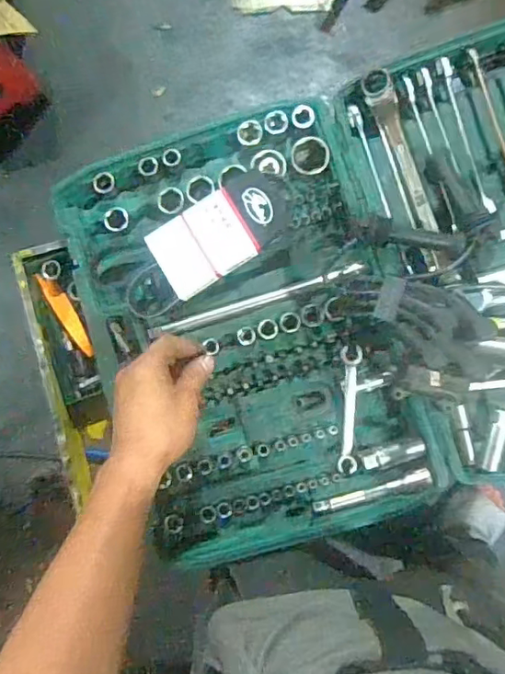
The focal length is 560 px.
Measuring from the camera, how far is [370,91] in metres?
0.63

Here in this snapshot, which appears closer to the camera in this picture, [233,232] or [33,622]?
[33,622]

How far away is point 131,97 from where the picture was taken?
5.032 ft

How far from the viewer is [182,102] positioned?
1511 millimetres

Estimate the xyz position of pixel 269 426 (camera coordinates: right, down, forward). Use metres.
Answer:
(0.017, 0.097, 0.608)

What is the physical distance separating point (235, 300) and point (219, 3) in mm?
1234

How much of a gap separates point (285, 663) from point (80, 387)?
404mm

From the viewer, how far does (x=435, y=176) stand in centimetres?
62.2

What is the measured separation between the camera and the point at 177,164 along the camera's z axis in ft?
2.05

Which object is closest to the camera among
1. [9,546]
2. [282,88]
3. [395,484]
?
[395,484]

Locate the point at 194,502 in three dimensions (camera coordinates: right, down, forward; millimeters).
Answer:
(-64, 180, 597)

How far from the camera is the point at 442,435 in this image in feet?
1.98

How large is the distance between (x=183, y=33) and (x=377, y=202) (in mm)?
1176

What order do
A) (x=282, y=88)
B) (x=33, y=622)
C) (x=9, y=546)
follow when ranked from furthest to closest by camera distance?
(x=282, y=88), (x=9, y=546), (x=33, y=622)

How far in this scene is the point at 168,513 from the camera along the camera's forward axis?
0.59 m

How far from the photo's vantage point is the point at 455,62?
0.64 meters

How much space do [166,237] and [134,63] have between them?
1.18m

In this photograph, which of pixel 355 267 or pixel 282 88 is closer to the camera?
pixel 355 267

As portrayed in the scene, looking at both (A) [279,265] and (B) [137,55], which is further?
(B) [137,55]

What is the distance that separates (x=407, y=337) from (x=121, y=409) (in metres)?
0.26

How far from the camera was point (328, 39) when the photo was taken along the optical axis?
146.7 centimetres

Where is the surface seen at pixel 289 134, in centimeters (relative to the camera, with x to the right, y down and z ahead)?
(3.9, -22.5, 62.7)

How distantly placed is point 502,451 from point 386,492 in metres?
0.13
